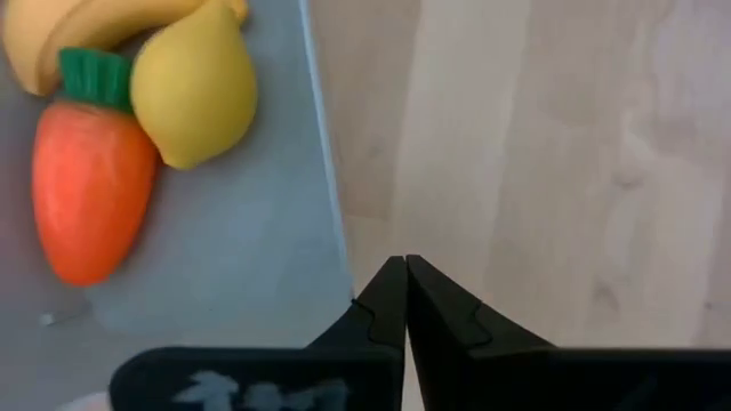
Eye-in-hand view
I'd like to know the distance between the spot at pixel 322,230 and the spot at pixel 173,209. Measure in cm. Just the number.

6.5

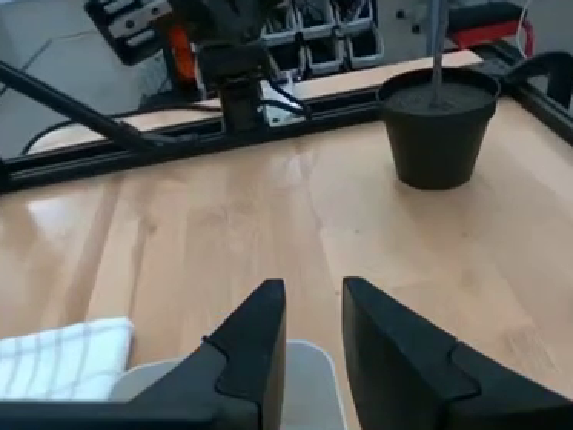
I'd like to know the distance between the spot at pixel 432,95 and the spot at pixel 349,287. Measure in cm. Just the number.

46.4

